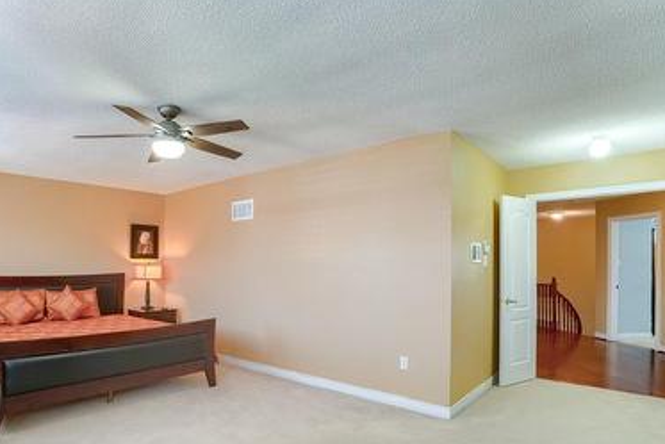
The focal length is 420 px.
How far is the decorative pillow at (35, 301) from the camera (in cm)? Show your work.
Edge pixels: (32, 289), (42, 319)
Actual size: about 38.7 cm
Size in the image = sqrt((42 - 32)^2 + (319 - 289)^2) = 32 px
Distance from the camera = focal length * actual size / size in the image = 420 * 38.7 / 32 = 507.9 cm
